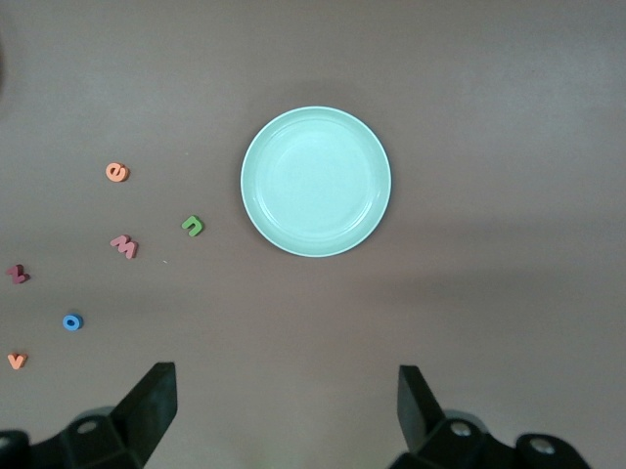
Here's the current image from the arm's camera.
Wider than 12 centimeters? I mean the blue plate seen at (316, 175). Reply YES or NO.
YES
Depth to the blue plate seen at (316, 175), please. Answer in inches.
The camera is 20.4 inches from the blue plate seen at (316, 175).
